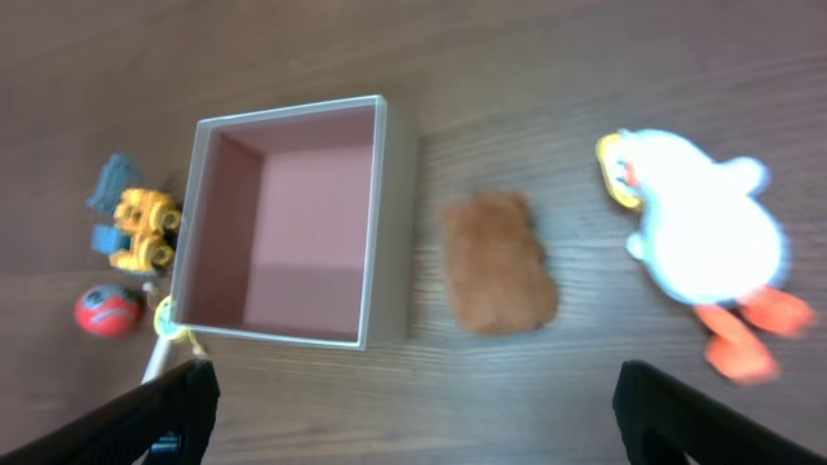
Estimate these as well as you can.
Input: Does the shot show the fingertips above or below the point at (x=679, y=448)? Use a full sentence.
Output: The fingertips appear above the point at (x=679, y=448) in the shot.
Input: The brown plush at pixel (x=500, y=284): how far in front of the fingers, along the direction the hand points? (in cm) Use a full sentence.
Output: Measured along the approach axis, the fingertips are short of the brown plush at pixel (x=500, y=284) by 16.9 centimetres.
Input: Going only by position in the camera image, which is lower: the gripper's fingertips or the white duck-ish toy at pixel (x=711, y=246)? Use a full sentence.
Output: The gripper's fingertips are lower in the camera image.
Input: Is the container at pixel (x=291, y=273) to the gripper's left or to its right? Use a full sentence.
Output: The side of the gripper that the container at pixel (x=291, y=273) is on is the left.
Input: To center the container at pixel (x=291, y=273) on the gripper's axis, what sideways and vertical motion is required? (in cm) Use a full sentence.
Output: To line the gripper up with the container at pixel (x=291, y=273) in its own frame, it should move 12.4 centimetres left and 14.7 centimetres down.
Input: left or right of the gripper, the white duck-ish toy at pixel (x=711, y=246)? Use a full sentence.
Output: Relative to my fingers, the white duck-ish toy at pixel (x=711, y=246) is on my right.
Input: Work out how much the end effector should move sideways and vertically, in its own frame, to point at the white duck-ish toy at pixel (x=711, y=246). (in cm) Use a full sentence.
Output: The sideways and vertical offset from the gripper's axis to the white duck-ish toy at pixel (x=711, y=246) is 18.0 centimetres right and 4.1 centimetres down.
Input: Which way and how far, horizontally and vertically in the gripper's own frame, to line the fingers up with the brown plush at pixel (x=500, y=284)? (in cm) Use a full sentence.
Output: The alignment correction needed for the brown plush at pixel (x=500, y=284) in the gripper's own frame is 6.0 centimetres right and 7.8 centimetres down.
